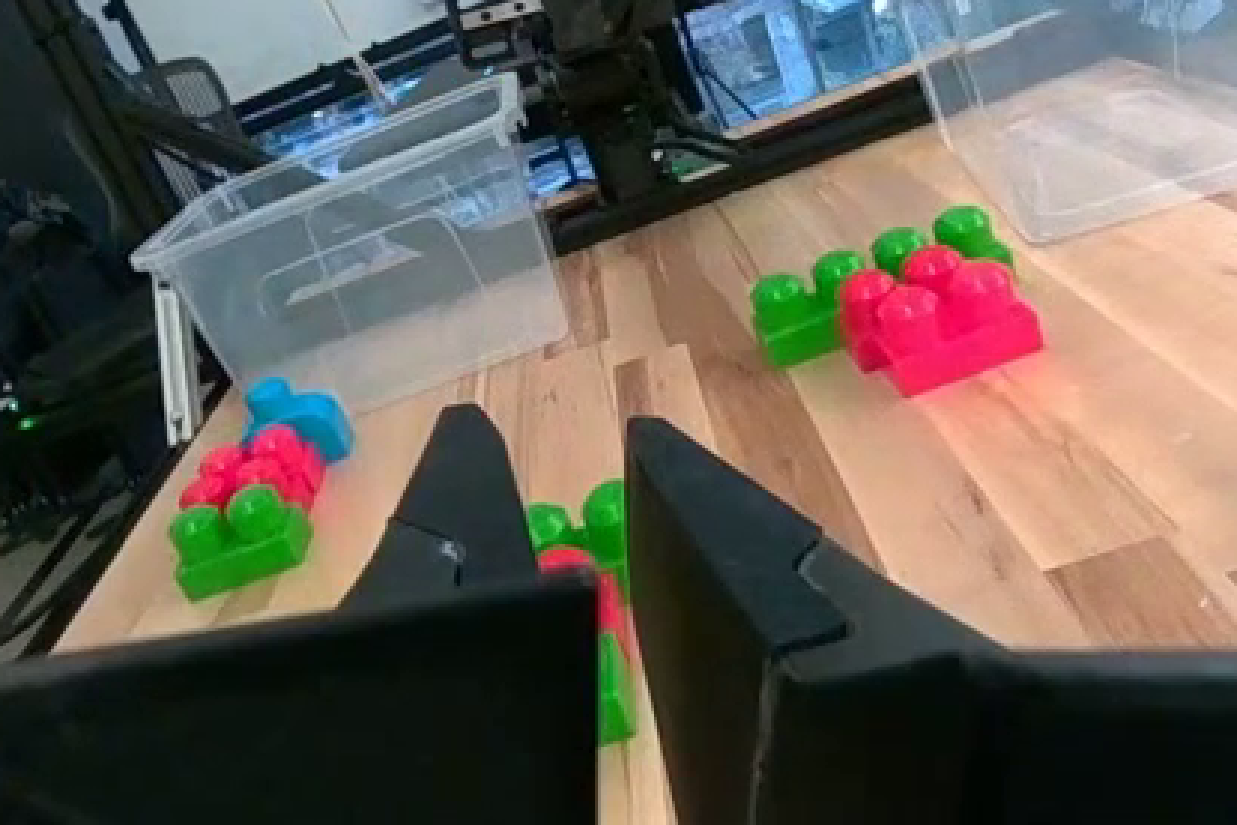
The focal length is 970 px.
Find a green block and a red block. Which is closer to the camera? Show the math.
Green block: pixel (240, 545), depth: about 47.9 cm
Red block: pixel (936, 327), depth: about 41.2 cm
Comparison: 41.2 < 47.9
Closer: red block
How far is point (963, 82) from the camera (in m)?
0.472
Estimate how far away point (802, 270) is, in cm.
58.1
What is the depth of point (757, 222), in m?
0.680
